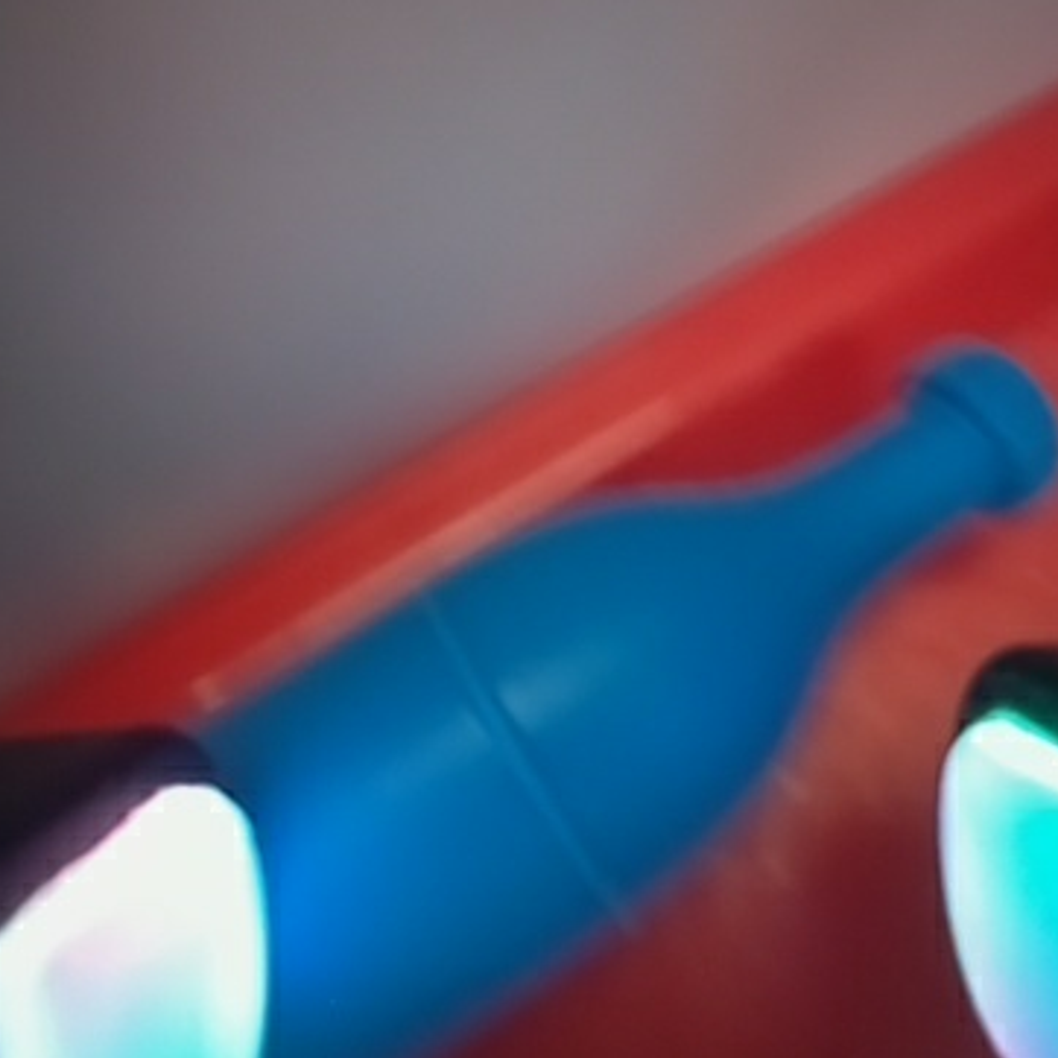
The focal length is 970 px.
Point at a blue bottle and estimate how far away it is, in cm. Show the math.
Pixel: (594, 705)
Edge pixels: (508, 542), (700, 846)
Size in pixels = sqrt((700 - 508)^2 + (846 - 542)^2) = 360 px
True size ≈ 3.0 cm
Depth = focal length * true size / size in pixels = 970 * 3.0 / 360 = 8.1 cm
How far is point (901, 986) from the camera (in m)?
0.086
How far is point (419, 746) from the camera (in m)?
0.073
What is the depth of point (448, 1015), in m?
0.074
